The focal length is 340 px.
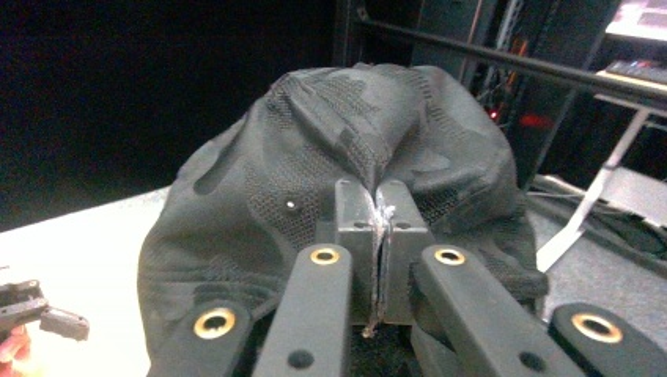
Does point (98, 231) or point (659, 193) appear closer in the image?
point (98, 231)

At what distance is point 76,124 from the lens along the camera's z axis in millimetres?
927

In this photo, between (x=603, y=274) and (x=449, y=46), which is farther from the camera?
(x=603, y=274)

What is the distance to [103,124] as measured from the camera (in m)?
0.970

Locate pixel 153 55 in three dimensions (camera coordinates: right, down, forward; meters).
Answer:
(-0.513, -0.385, 0.973)

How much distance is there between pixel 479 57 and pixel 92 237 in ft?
3.713

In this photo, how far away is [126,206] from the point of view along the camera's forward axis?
0.894 m

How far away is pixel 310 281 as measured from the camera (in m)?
0.067

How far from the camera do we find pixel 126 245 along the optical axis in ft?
2.537

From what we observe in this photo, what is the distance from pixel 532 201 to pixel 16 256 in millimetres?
2022

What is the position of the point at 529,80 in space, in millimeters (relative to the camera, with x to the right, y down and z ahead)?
(1020, -562, 1752)

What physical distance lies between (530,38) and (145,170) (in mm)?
1928

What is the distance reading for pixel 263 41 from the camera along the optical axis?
1176 millimetres

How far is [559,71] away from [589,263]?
1000mm

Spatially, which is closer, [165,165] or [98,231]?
[98,231]

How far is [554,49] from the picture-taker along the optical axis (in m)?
1.546

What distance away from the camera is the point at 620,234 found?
159.8cm

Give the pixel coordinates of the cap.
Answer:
[327,131]
